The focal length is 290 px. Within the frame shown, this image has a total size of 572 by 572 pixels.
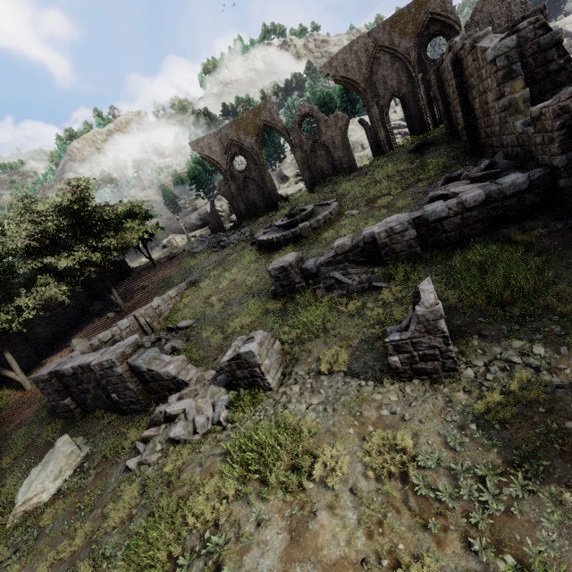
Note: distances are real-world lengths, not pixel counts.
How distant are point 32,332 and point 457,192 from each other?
29.5m

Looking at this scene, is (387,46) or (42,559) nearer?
(42,559)

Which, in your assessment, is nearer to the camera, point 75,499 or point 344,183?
point 75,499

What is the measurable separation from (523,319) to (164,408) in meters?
9.90

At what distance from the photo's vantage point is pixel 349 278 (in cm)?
1095

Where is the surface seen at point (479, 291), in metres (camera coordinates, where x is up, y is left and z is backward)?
(-0.15, -4.93, -7.29)

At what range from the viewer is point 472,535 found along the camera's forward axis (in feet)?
13.8

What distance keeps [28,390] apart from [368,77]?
3519cm

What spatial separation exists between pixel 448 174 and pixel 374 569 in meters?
14.0

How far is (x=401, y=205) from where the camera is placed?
1490 cm

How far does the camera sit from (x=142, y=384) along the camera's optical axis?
10.3 metres

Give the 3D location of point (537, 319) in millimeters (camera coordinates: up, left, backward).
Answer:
(-756, -5673, -6449)

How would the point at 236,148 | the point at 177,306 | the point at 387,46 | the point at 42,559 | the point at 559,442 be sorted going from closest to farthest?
the point at 559,442 < the point at 42,559 < the point at 177,306 < the point at 387,46 < the point at 236,148

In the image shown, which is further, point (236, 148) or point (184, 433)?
point (236, 148)

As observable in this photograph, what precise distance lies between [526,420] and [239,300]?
12015mm

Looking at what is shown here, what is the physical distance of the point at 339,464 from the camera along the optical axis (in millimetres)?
5367

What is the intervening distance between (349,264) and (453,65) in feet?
41.8

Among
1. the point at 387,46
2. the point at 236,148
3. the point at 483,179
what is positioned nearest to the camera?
the point at 483,179

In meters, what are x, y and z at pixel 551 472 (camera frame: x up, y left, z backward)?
(-2.87, -4.09, -4.40)

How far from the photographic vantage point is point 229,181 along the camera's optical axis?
102 ft

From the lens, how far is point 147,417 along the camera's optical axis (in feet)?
32.0

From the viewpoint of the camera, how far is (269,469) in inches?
221

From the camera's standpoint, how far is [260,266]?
17625 millimetres
